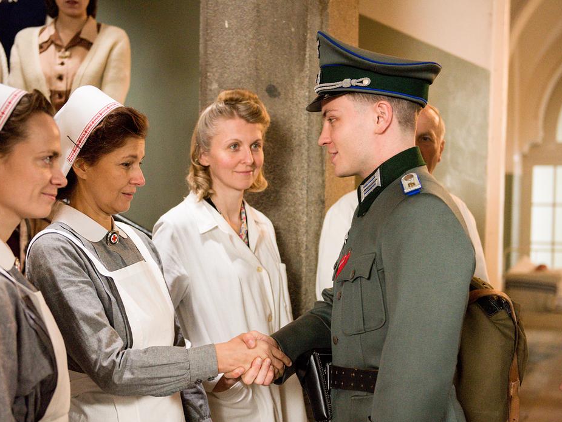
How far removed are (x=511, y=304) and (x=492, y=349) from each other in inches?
5.9

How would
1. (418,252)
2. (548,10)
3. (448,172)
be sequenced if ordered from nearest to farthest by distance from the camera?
(418,252), (448,172), (548,10)

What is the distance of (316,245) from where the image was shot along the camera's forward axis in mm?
3451

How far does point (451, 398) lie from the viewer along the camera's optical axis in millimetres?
1731

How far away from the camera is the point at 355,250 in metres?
1.90

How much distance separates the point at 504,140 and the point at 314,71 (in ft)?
8.28

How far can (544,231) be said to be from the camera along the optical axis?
42.3ft

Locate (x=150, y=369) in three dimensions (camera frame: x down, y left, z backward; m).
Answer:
(0.45, 0.37, -1.85)

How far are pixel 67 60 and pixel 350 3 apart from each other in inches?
60.4

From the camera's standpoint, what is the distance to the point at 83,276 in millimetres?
1855

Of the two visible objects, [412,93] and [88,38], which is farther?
[88,38]

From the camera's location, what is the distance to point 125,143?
211 cm

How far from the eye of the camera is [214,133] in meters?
2.80

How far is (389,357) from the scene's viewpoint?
161 centimetres

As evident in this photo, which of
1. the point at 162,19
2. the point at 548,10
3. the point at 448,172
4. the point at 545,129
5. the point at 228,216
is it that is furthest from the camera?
the point at 545,129

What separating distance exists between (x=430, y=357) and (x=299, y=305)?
6.22ft

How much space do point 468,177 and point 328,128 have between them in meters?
3.19

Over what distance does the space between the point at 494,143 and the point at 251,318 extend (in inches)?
126

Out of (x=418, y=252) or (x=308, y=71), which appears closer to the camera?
(x=418, y=252)

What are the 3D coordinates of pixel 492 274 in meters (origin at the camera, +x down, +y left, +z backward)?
(0.52, -1.72, -5.39)

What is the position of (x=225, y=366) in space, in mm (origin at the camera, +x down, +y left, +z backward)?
(480, 173, -2018)

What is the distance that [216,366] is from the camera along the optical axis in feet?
6.39

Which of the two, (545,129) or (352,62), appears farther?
(545,129)
